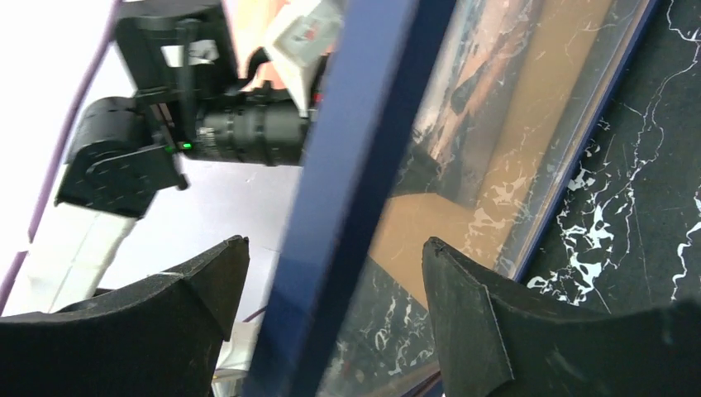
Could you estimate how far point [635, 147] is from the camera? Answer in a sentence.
The image puts point [635, 147] at a depth of 0.307 m.

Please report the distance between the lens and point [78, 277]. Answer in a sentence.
The camera's distance to point [78, 277] comes out to 0.298 m.

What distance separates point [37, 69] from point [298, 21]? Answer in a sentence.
Point [298, 21] lies at a distance from point [37, 69] of about 0.597 m.

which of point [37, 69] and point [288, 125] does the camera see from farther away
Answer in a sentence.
In terms of distance to the camera, between point [37, 69] and point [288, 125] the larger belongs to point [37, 69].

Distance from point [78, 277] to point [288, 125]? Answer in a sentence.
The Euclidean distance from point [288, 125] to point [78, 277] measures 0.223 m.

